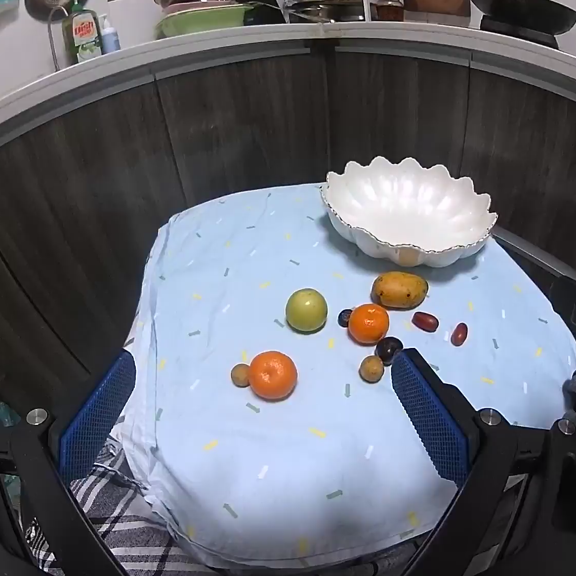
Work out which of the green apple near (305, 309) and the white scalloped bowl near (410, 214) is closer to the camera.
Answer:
the green apple
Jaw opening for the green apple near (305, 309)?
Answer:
about 0.046 m
